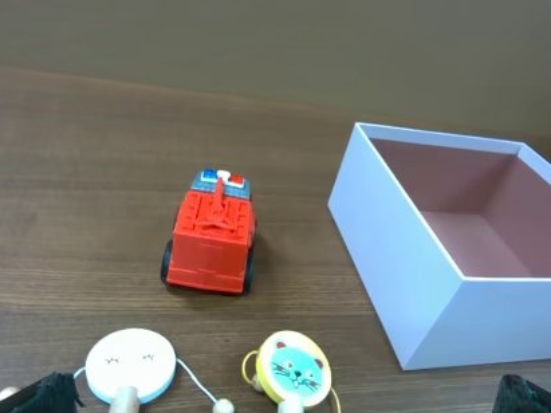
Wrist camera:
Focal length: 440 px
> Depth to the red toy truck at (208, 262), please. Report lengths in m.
About 0.281 meters.
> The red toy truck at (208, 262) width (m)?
I'd say 0.049 meters.
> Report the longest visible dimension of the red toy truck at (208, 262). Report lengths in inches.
It's about 3.3 inches long.
